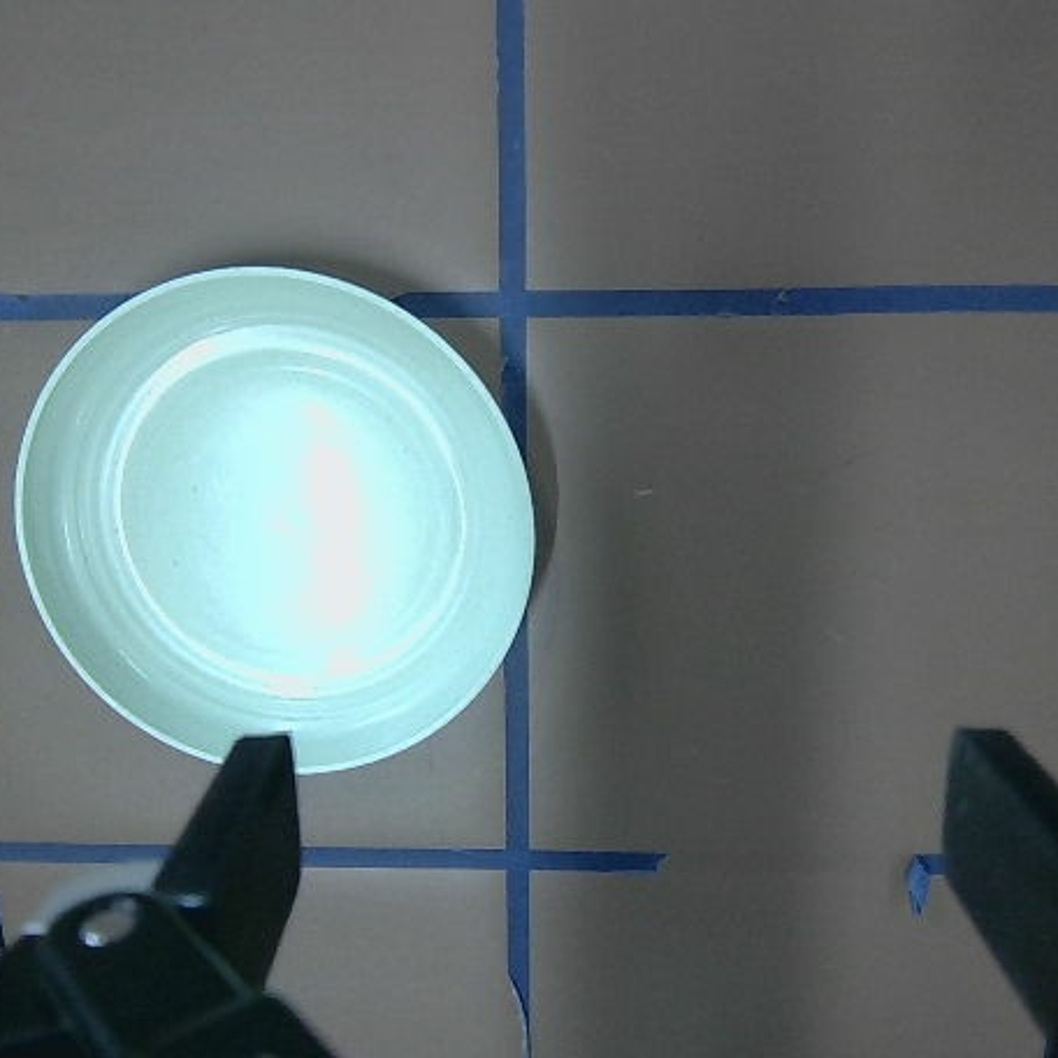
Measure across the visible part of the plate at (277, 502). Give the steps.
True span: about 19.6 cm
Edges: (17, 519), (532, 519)
Span in pixels = 532 - 17 = 515 px
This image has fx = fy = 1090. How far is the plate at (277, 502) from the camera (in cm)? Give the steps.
Depth = focal length * true span / span in pixels = 1090 * 19.6 / 515 = 41.5 cm
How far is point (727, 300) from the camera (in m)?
0.403
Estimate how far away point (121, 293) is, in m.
0.412
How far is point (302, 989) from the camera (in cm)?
48.7
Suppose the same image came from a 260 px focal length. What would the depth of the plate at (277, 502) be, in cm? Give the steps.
Depth = focal length * true span / span in pixels = 260 * 19.6 / 515 = 9.9 cm
